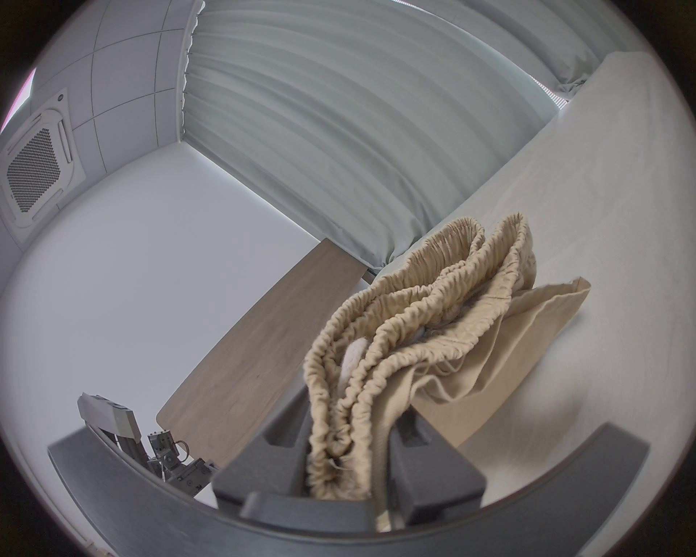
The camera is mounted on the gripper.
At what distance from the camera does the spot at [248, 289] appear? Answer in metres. Approximately 1.02 m.
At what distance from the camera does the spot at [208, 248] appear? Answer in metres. Approximately 1.02 m.
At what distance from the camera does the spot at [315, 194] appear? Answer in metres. Approximately 1.19 m.
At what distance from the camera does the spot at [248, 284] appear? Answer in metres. Approximately 1.03 m.
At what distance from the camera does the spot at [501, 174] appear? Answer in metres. Approximately 0.56 m.
